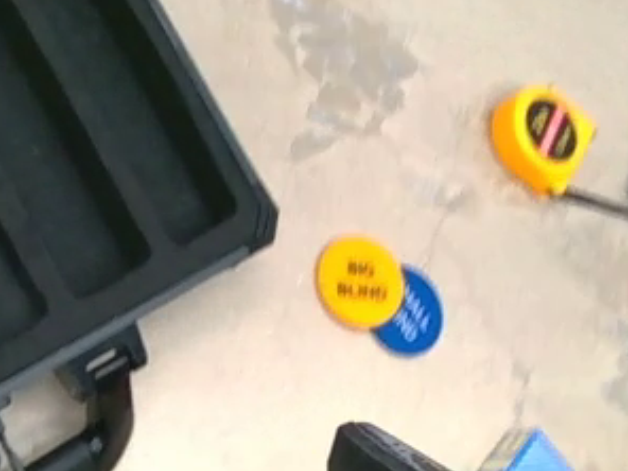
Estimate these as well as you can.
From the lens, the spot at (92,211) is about 39.0 cm away.
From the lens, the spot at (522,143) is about 57.2 cm away.
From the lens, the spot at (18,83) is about 38.8 cm away.
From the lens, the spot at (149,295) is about 37.4 cm away.
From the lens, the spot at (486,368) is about 53.9 cm away.
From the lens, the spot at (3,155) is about 37.3 cm away.
